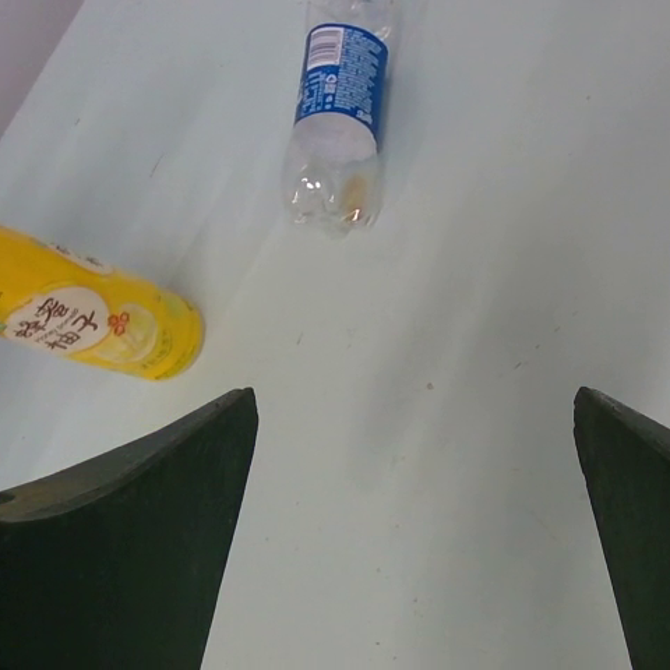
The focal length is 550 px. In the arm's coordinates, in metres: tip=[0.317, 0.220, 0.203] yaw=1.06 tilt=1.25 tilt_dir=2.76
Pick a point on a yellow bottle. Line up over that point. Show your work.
Yellow bottle: pixel (56, 300)
Where the gripper would land: (530, 469)
Gap right in the picture ≈ -0.245 m
Gap up in the picture ≈ 0.091 m
Picture right, in the arm's axes = (cos(yaw), sin(yaw)) = (cos(1.06), sin(1.06)) = (0.489, 0.872)
Picture up, in the arm's axes = (-sin(yaw), cos(yaw)) = (-0.872, 0.489)
Move = gap right × picture right + gap up × picture up = -0.245 × (0.489, 0.872) + 0.091 × (-0.872, 0.489) = (-0.199, -0.169) m
New position = tip + move = (0.317, 0.220) + (-0.199, -0.169) = (0.118, 0.051) m
Length of the move = √((-0.199)² + (-0.169)²) = 0.261 m
Lined up to begin with (within 0.02 m)? 0.261 ≥ 0.02, so no
